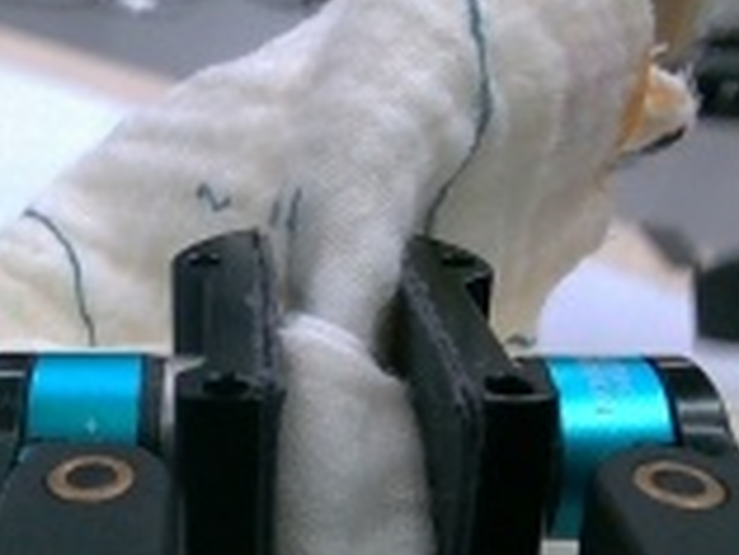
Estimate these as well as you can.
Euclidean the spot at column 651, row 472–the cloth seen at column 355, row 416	1.1 in
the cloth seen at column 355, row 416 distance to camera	3.7 in
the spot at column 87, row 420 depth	3.2 in
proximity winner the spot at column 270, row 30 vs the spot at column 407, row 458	the spot at column 407, row 458
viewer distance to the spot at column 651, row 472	3.0 in
